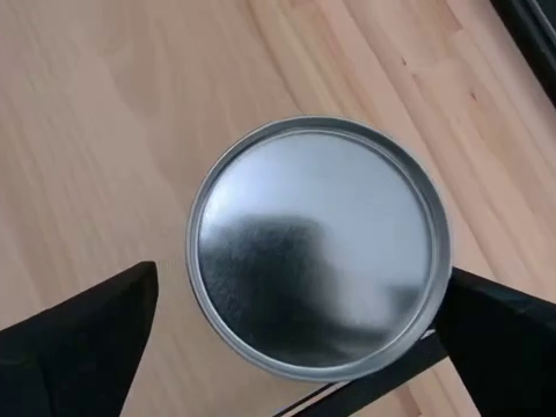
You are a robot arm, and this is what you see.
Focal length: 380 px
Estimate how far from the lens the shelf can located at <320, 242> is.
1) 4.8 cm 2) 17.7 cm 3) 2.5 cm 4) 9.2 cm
4)
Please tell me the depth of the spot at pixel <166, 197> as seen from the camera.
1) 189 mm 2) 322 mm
1)
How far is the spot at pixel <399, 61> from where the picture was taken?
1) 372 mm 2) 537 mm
1)
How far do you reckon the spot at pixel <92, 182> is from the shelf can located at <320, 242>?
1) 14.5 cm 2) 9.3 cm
1)
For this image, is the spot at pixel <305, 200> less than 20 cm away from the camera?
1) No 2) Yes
2)
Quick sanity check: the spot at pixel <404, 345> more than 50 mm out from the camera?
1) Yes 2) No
1)
